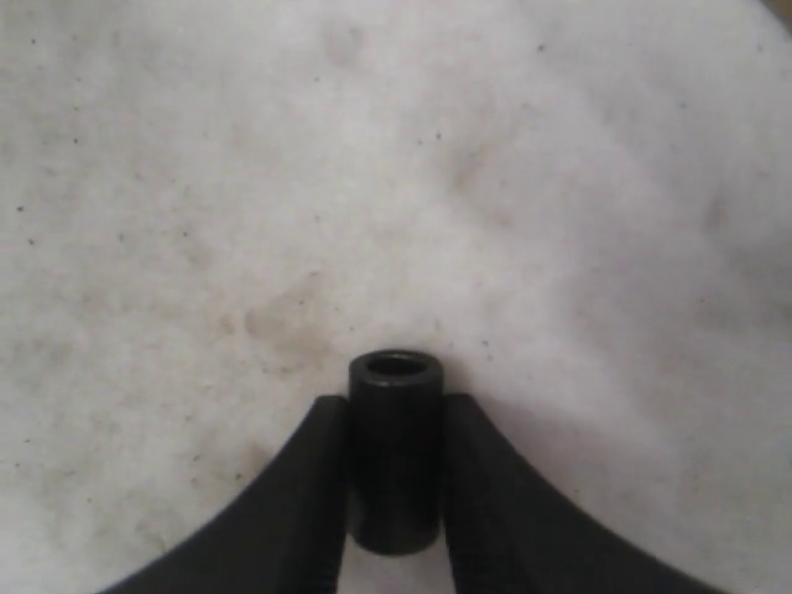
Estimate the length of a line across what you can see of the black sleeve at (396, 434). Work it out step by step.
Real span ≈ 3.6 cm
Opposite edges: (396, 350), (396, 555)
Span in the image = 555 − 350 = 205 px
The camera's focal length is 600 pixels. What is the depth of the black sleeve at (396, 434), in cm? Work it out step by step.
Depth = focal length × real span ÷ span in the image = 600 × 3.6 ÷ 205 = 10.5 cm
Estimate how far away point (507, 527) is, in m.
0.072
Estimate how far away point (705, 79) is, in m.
0.102
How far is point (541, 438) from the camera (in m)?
0.119
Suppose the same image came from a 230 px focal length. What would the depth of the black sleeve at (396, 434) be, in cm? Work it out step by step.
Depth = focal length × real span ÷ span in the image = 230 × 3.6 ÷ 205 = 4.0 cm
